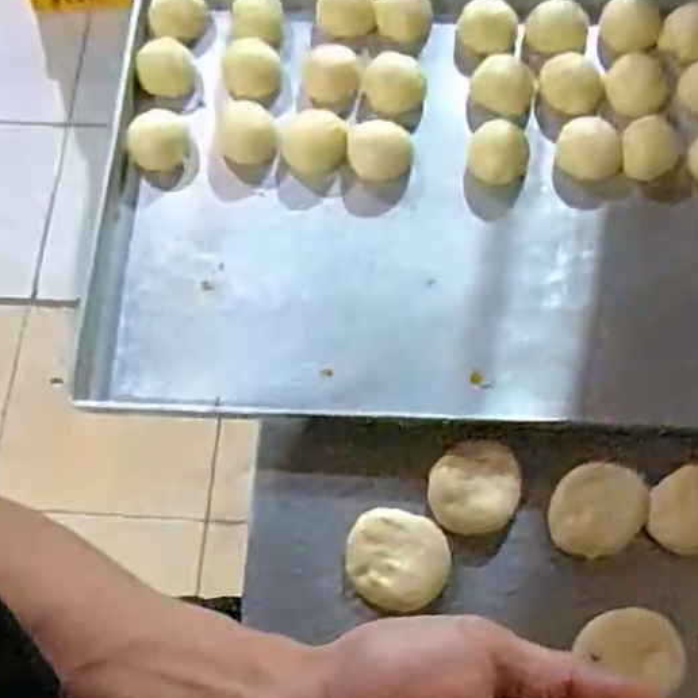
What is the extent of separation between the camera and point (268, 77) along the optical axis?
81.0 centimetres

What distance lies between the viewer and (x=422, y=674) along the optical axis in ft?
0.779

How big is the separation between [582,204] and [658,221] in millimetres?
67

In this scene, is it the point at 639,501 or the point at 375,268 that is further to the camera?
the point at 375,268

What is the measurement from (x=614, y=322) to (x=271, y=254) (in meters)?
0.296

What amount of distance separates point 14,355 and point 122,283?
1.080m

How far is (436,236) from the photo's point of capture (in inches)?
28.22

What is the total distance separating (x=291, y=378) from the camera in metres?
0.680

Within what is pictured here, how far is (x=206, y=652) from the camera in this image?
27.4cm

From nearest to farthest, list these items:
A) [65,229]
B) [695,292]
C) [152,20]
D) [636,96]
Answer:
[695,292], [636,96], [152,20], [65,229]

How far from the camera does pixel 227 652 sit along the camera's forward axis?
27.2cm

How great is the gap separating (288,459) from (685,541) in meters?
0.314

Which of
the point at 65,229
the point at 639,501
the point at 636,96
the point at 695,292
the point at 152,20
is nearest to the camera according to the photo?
the point at 639,501

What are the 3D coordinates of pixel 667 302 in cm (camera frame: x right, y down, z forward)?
(26.4, -3.8, 67.8)

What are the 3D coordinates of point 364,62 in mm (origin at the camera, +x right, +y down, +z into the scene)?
(16, -253, 781)

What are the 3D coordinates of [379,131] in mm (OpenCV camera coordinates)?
(28, -188, 757)

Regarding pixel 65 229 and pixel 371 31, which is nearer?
pixel 371 31

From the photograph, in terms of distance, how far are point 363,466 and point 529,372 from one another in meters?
0.154

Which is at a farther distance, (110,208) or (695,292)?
(110,208)

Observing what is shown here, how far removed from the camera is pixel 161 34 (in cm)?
83.7

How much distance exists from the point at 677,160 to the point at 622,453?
0.277 meters

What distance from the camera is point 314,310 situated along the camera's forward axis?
27.51 inches

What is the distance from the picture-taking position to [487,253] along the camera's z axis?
2.313 feet
